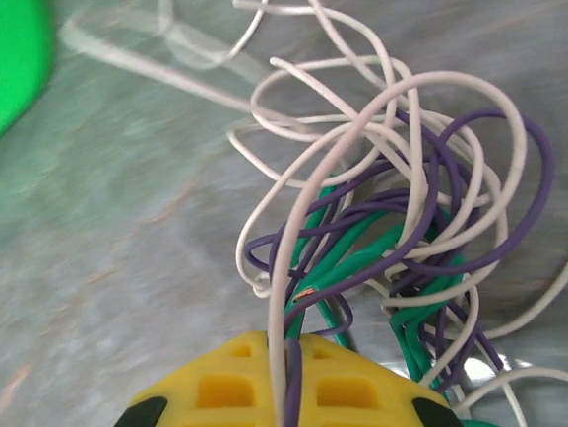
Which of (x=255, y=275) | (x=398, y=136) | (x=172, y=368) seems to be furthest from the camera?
(x=172, y=368)

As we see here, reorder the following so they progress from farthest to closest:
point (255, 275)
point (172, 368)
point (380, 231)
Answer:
point (172, 368), point (255, 275), point (380, 231)

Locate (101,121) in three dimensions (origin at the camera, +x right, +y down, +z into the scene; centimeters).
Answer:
(-7.3, -3.7, 15.5)

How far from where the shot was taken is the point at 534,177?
0.088 meters

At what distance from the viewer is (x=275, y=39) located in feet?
0.369

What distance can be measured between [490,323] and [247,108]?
9.2 centimetres

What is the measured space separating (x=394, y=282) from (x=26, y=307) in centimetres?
20.8

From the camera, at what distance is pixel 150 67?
137mm

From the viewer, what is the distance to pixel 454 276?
8.8 cm

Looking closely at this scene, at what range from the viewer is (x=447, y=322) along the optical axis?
99 mm

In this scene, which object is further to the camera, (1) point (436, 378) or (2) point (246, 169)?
(2) point (246, 169)

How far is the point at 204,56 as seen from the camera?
0.412ft

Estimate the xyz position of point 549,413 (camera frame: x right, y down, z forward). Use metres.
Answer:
(0.067, 0.050, 0.096)

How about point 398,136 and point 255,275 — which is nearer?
point 398,136

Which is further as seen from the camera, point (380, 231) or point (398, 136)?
point (380, 231)

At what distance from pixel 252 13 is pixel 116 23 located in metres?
0.060

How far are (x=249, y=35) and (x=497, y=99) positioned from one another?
73mm

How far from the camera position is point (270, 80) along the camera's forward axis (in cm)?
11.6

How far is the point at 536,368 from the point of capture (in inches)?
3.76

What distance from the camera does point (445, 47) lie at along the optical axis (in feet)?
0.301

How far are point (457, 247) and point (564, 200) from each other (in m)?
0.028

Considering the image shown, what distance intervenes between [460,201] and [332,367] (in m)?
0.044

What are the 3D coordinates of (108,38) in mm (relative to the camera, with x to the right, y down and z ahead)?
(-66, -66, 144)
